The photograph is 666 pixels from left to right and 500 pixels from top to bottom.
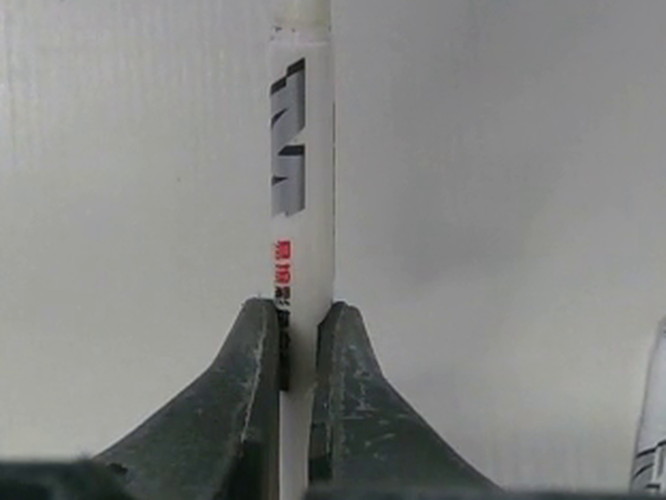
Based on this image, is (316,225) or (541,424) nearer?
(316,225)

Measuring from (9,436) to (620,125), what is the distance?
197 millimetres

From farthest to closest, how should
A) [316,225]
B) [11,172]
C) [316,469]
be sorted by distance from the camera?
[11,172]
[316,225]
[316,469]

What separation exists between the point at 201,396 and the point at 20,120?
15.7 cm

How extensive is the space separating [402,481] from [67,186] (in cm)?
18.1

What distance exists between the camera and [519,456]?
0.807ft

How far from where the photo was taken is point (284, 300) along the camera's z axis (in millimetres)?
132

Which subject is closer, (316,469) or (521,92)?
(316,469)

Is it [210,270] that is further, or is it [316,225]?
[210,270]

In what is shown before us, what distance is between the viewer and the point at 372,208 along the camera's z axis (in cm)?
24.1

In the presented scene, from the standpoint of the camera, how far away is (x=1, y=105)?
23.1 cm

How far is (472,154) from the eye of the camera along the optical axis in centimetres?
24.4

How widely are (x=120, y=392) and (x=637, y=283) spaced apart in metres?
0.154

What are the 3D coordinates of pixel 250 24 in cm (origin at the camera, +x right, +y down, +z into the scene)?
(-2.3, -6.4, 23.7)

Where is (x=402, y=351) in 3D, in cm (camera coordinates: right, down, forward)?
(2.0, 2.9, 24.2)

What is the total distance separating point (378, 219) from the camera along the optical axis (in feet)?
0.792

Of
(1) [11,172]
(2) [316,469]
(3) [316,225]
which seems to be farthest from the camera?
(1) [11,172]

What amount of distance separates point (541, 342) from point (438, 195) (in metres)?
0.053

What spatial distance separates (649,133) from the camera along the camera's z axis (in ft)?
0.817

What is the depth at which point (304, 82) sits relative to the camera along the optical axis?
120 mm

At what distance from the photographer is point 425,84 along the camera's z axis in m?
0.242

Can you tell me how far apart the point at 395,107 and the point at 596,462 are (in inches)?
4.74

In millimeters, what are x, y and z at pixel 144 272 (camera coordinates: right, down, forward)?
(-53, 6, 235)
